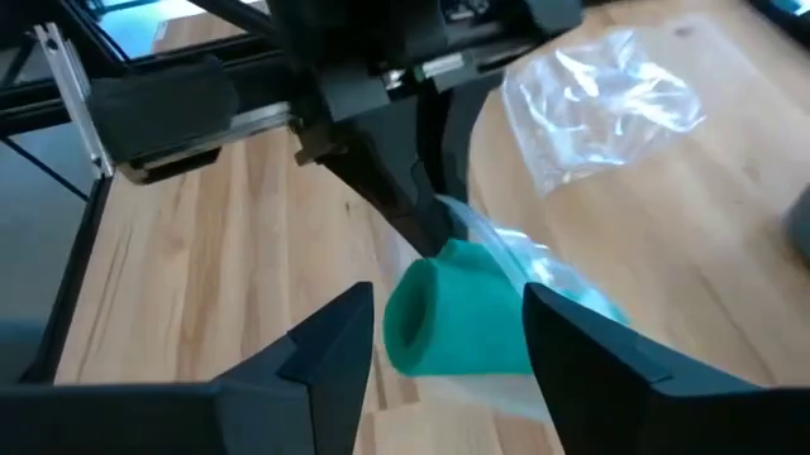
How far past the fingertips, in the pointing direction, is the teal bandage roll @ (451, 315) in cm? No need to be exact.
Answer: 2 cm.
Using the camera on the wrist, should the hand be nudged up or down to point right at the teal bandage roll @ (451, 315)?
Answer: Down.
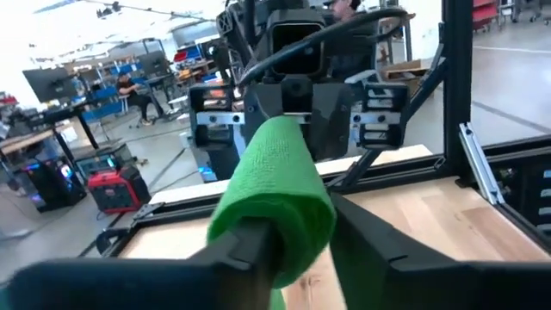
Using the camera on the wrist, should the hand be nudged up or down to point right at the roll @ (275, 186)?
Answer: Up.
